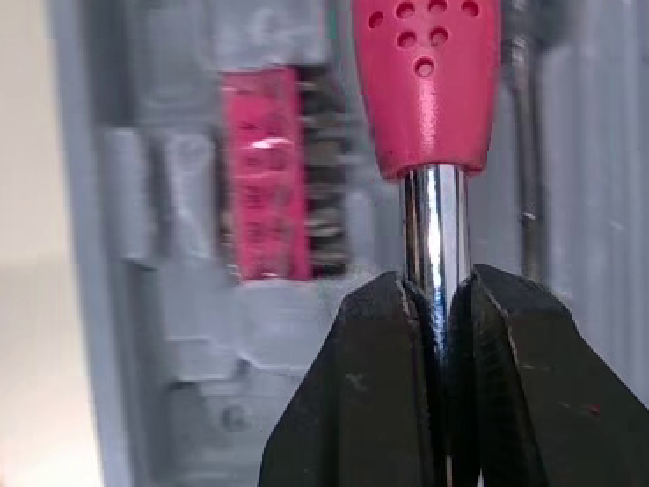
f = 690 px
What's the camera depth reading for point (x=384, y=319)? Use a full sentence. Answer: As far as I can tell, point (x=384, y=319) is 8.0 centimeters from the camera.
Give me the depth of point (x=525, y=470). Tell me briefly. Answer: Looking through the camera, point (x=525, y=470) is about 6.0 centimeters away.
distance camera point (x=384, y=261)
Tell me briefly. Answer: Along the camera's viewing axis, point (x=384, y=261) is 15.5 centimeters out.
